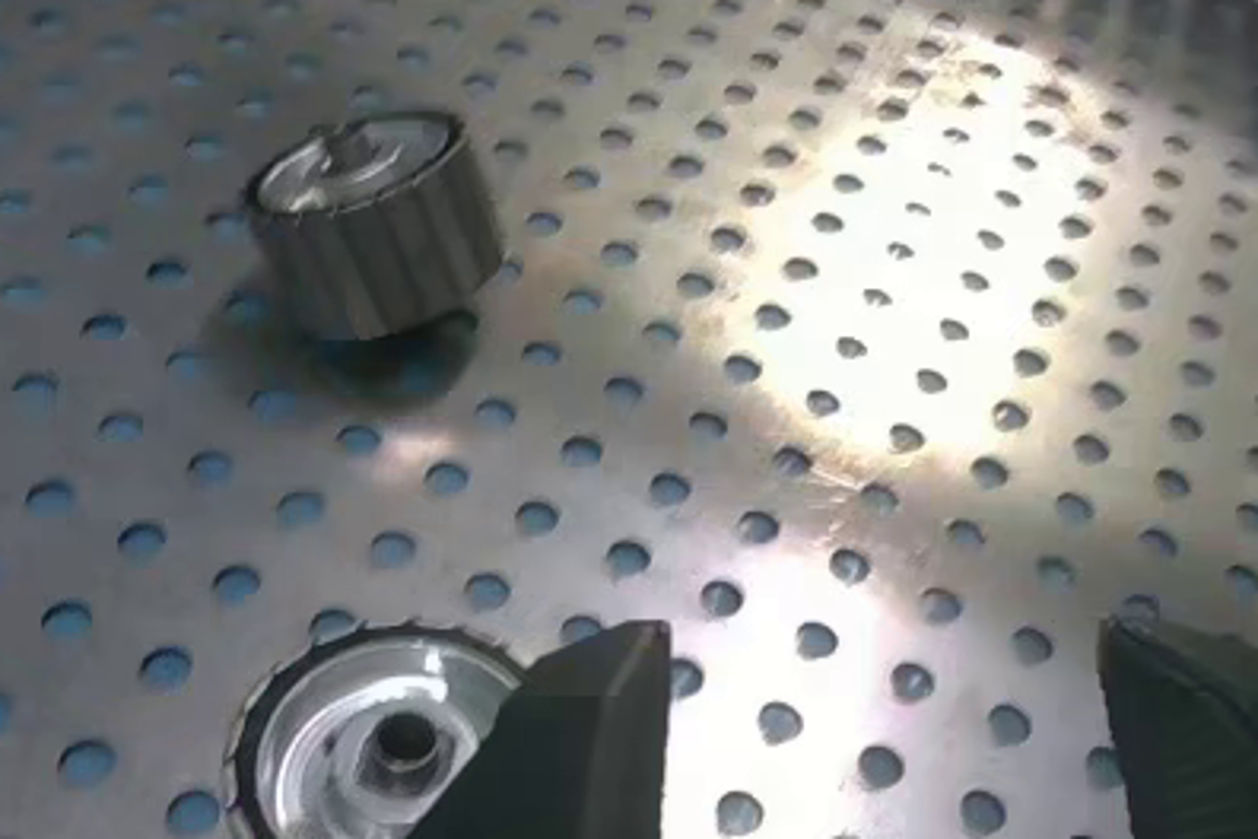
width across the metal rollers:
0.032 meters
